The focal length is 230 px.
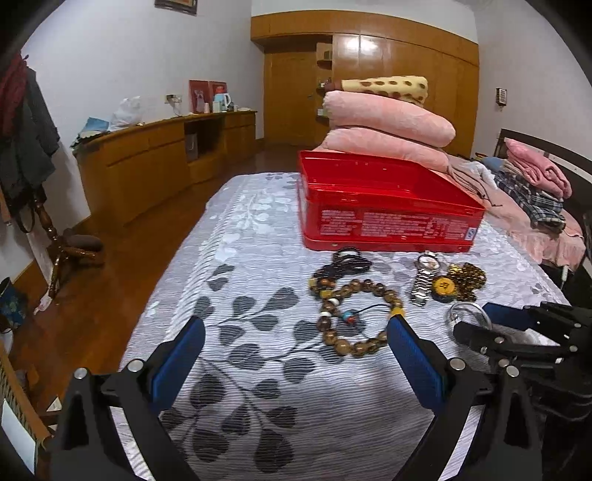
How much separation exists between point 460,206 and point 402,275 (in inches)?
4.58

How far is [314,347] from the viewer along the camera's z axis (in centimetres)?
14.7

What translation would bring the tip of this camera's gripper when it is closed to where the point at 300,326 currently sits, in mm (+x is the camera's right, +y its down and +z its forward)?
(3, 20, 32)

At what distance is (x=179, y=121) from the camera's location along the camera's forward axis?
1380 mm

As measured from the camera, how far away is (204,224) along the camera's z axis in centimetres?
28.7

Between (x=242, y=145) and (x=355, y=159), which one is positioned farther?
(x=242, y=145)

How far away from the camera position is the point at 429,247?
0.247m

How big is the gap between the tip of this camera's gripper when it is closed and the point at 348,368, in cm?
5.5

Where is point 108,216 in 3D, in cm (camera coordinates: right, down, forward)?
(-125.9, -24.0, 112.4)

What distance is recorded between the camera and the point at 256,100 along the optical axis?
3.218 meters

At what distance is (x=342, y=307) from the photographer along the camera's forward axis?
0.179 metres

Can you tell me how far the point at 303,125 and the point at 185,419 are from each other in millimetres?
4075

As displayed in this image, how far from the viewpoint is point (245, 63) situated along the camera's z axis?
2540mm

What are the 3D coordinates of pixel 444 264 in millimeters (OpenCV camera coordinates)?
(177, 15, 230)

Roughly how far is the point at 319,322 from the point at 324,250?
103 millimetres

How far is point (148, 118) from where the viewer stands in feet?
4.792

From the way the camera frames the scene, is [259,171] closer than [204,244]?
No

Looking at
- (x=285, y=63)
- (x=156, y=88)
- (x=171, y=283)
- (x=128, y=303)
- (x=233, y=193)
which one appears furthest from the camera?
(x=285, y=63)

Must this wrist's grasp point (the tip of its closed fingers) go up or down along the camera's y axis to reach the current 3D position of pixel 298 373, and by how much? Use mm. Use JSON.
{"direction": "down", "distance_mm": 42}

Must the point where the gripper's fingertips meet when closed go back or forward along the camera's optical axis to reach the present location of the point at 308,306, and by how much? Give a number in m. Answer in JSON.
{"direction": "forward", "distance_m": 0.049}

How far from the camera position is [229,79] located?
2.349m

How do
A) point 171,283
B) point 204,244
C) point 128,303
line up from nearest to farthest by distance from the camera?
1. point 171,283
2. point 204,244
3. point 128,303

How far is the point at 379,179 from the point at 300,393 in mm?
414

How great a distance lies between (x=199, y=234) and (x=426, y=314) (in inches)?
10.38

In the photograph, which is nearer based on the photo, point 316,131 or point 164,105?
point 164,105

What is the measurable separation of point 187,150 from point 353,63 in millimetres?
2612

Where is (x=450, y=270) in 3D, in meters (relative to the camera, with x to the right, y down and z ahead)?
(0.175, 0.021, 0.214)
